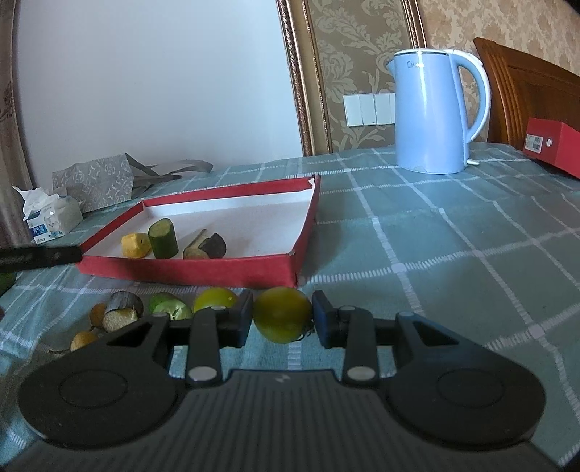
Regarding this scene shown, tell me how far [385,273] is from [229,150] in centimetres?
72.3

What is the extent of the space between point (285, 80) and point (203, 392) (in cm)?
83.5

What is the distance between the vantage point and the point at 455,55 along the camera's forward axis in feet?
1.07

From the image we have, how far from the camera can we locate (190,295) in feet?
0.78

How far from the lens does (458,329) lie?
0.15m

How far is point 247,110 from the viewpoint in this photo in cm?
77.3

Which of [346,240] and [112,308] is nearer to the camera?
[112,308]

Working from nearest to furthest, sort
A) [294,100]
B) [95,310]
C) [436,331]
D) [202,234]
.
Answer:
[436,331], [95,310], [202,234], [294,100]

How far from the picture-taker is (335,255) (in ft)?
0.85

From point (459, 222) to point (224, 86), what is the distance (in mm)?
748

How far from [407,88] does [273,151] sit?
491 mm

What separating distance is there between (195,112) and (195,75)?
125mm

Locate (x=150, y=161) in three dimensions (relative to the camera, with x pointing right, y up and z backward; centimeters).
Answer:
(-45.9, 24.4, -85.2)

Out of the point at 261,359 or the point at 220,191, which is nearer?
the point at 261,359

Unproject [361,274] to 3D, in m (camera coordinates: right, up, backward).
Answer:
(0.069, -0.038, -0.227)

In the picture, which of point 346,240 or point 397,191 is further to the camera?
point 397,191

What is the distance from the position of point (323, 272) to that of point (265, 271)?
0.181ft

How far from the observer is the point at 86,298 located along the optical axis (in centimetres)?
25.4

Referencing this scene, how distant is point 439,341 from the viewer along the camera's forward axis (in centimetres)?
6.9

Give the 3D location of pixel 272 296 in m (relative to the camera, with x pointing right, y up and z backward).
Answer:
(-0.004, -0.032, -0.130)

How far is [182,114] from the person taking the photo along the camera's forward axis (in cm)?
78.2

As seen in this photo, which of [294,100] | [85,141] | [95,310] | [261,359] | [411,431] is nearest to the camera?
[411,431]

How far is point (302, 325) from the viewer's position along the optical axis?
0.418ft
